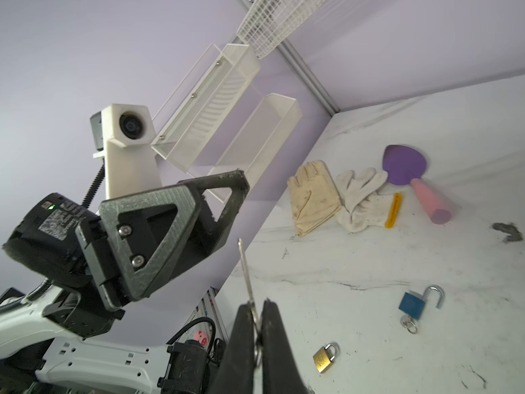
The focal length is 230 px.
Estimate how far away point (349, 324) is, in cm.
36.4
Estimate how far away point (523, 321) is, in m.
0.237
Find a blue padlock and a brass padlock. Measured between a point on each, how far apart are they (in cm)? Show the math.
Blue padlock: at (412, 304), depth ≈ 30.9 cm
Brass padlock: at (325, 357), depth ≈ 35.4 cm
Offset across the image ≈ 14.5 cm
Depth offset = 35.4 − 30.9 = 4.5 cm
Straight-line distance = √(offset across the image² + depth offset²) = √(14.5² + 4.5²) = 15.2 cm
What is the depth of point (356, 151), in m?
0.598
